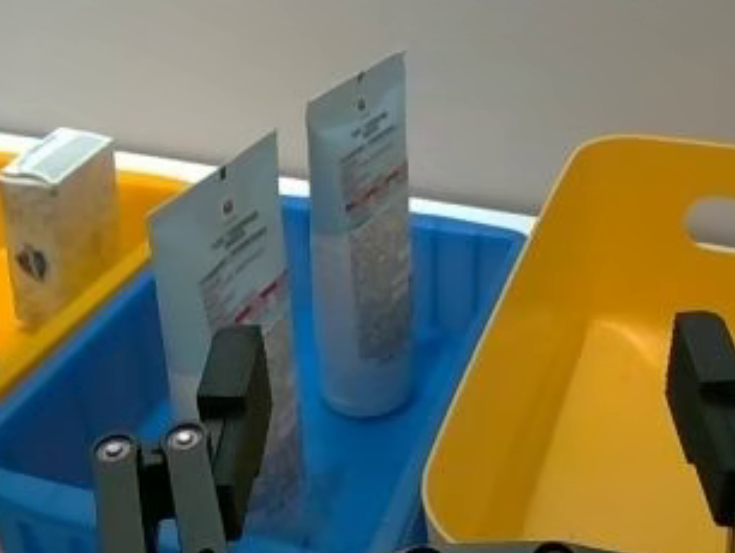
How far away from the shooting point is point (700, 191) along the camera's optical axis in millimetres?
444

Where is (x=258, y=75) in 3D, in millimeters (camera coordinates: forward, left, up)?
(664, 76, 141)

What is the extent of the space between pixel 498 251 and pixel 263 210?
18.0 centimetres

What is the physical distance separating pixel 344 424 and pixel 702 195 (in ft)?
0.672

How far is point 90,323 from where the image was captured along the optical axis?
1.402ft

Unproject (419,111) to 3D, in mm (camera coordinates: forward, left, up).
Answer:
(629, -35, 111)

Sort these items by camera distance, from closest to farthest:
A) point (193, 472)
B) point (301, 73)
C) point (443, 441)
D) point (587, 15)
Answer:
point (193, 472) < point (443, 441) < point (587, 15) < point (301, 73)

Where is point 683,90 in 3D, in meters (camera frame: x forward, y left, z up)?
(0.547, -0.188, 0.111)

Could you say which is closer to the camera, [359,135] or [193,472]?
[193,472]

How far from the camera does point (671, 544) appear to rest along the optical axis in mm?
373

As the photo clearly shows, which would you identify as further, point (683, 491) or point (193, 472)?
point (683, 491)

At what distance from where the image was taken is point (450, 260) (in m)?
0.492

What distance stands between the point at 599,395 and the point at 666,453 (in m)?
0.046

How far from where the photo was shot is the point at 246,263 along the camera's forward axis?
1.092 ft

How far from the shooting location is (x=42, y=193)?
476 mm

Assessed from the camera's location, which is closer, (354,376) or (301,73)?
(354,376)

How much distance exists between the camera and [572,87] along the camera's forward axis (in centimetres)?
57.4

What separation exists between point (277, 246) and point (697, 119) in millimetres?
321

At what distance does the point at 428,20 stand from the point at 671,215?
0.712ft

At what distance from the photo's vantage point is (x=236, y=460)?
16.0cm

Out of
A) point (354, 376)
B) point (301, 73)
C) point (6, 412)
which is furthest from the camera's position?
point (301, 73)

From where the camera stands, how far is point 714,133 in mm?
554

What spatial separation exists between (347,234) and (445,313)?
0.121 meters
